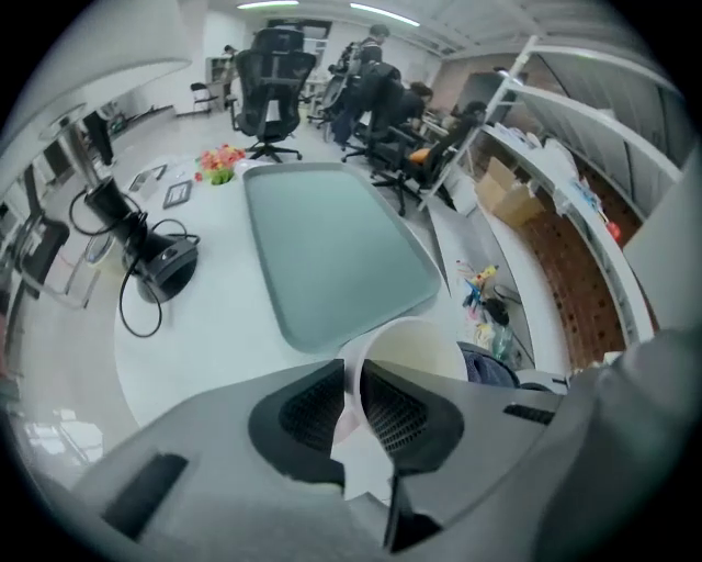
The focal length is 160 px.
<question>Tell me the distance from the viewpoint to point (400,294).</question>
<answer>Roughly 0.225 m</answer>
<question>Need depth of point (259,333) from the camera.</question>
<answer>Roughly 0.155 m</answer>
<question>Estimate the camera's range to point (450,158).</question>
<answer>Roughly 1.219 m</answer>
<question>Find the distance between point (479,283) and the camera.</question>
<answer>Roughly 1.005 m</answer>
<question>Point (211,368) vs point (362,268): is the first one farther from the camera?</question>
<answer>No</answer>
